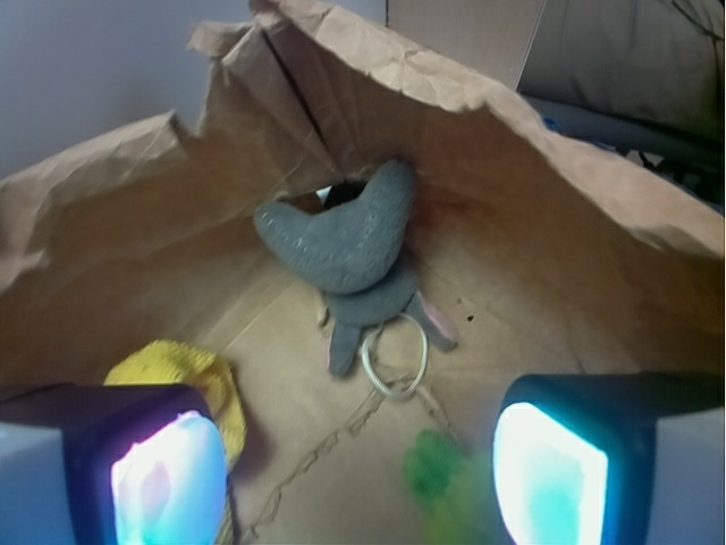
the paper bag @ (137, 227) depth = 5.0in
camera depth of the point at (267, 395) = 6.2in
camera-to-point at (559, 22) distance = 14.5in
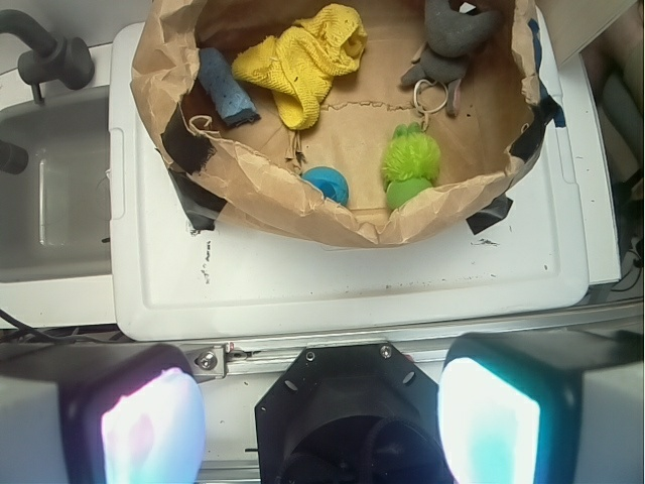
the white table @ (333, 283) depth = 10.9in
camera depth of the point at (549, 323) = 10.7in
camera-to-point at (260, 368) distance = 10.9in
